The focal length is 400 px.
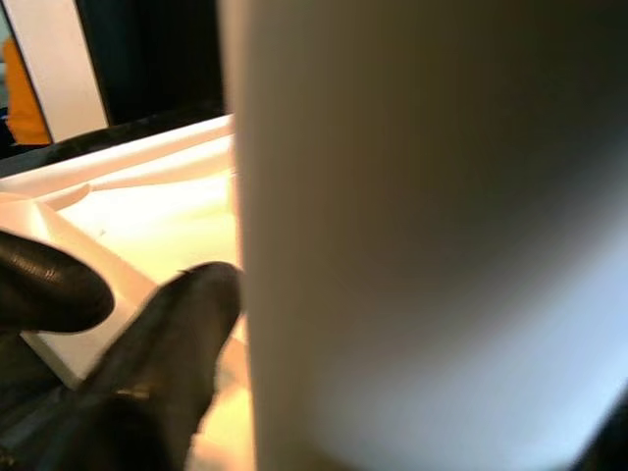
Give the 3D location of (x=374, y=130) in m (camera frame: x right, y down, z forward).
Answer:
(0.007, -0.010, 0.041)

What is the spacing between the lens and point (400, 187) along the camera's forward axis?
4.3 cm

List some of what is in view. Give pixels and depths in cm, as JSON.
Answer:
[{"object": "leg", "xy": [432, 226], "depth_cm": 4.5}]

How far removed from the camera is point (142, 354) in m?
0.062

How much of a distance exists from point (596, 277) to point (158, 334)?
6.4cm

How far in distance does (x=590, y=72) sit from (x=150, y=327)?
0.070 metres

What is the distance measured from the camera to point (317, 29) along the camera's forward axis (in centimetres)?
3.9

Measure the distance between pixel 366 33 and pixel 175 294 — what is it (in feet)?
0.191

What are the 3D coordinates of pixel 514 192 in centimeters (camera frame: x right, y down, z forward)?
(2.2, -0.4, 4.3)

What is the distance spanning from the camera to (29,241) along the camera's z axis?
90mm

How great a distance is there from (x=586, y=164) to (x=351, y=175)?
0.025 meters

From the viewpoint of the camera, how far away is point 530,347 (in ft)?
0.171

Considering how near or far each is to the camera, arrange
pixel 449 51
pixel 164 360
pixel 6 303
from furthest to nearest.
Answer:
pixel 6 303 > pixel 164 360 > pixel 449 51

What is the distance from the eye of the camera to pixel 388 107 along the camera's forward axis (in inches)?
1.57

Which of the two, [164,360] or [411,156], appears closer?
[411,156]

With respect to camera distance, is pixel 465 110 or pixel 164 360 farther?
pixel 164 360

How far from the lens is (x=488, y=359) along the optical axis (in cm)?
5.3

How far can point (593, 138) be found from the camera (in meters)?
0.041
